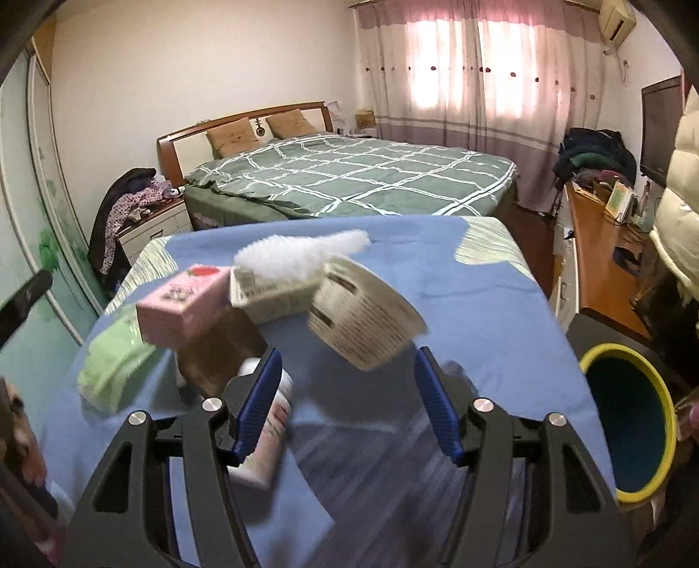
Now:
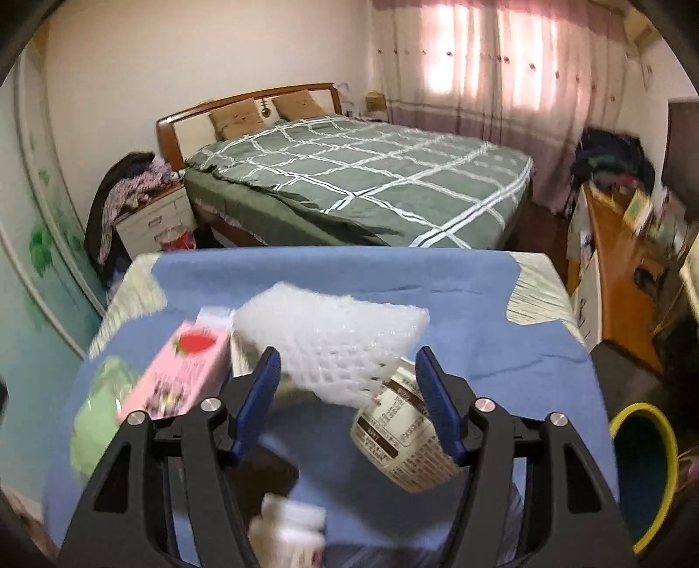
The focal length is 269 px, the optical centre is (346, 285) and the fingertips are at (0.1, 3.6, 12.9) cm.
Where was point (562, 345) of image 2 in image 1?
[511, 279]
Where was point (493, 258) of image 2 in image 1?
[446, 219]
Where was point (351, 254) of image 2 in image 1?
[326, 222]
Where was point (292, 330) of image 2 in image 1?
[276, 264]
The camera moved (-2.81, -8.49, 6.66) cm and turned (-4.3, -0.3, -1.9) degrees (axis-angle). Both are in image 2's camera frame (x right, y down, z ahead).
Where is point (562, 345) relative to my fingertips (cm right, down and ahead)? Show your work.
In image 1: (511, 279)
Lens distortion: too large to triangulate
Estimated depth ≈ 21.0 cm
Right of the camera ≈ 22.8 cm
Down from the camera ≈ 6.3 cm
Offset = (right, down, depth) − fingertips = (22.8, 6.3, 21.0) − (0.1, 3.6, 12.9) = (22.7, 2.7, 8.1) cm
Between the fingers? no
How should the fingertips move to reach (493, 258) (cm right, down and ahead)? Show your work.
In image 1: (446, 219)
Lens distortion: large, but it has little effect on this depth
Without the rotation = (446, 219) rotated by (4.3, 0.3, 1.9) degrees = (452, 200)
Disparity in y = 200 − 258 = -58 px
Pixels from centre = 200 − 285 = -85 px
Depth = (focal length × move down − pixels from centre × move ahead) ÷ disparity = (269 × (-8.49) − (-85) × 6.66) ÷ (-58) = (-2283.81 − (-566.1)) ÷ (-58) = -1717.71 ÷ (-58) = 29.6 cm
Right of the camera ≈ 18.2 cm
Down from the camera ≈ -3.4 cm
Offset = (right, down, depth) − fingertips = (18.2, -3.4, 29.6) − (0.1, 3.6, 12.9) = (18.1, -7.0, 16.7) cm
Between the fingers? no
